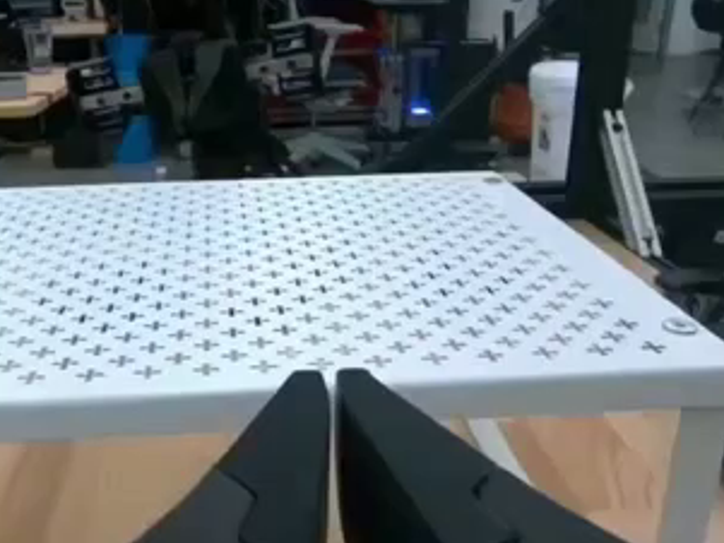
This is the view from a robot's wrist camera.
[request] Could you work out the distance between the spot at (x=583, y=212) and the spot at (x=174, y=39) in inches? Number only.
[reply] 18.0
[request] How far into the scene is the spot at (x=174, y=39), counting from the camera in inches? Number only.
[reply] 21.2
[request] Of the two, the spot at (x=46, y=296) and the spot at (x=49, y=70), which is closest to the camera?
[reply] spot at (x=46, y=296)
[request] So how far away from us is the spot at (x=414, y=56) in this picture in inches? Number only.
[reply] 150.9
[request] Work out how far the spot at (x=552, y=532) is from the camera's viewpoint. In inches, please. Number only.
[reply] 2.6
